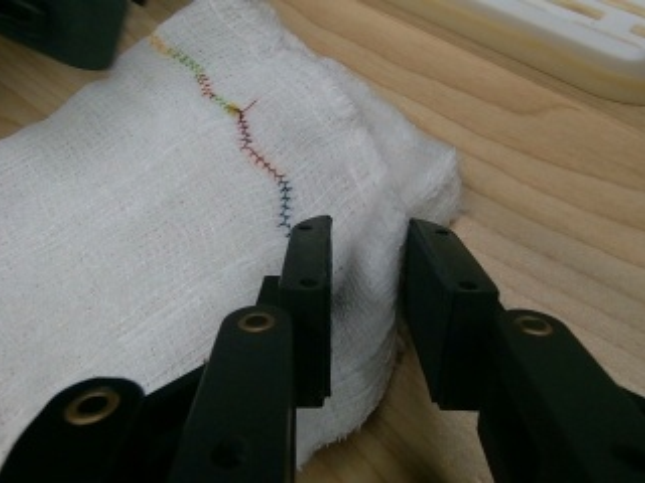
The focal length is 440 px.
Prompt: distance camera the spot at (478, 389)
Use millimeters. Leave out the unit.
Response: 73

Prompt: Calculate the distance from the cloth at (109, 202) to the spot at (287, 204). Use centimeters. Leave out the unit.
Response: 5.0

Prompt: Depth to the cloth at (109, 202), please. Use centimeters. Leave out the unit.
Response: 11.8

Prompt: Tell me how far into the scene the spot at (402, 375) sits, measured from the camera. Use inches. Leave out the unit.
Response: 3.7

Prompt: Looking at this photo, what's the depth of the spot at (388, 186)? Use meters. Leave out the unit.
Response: 0.103

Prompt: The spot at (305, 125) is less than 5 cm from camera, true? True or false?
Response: false

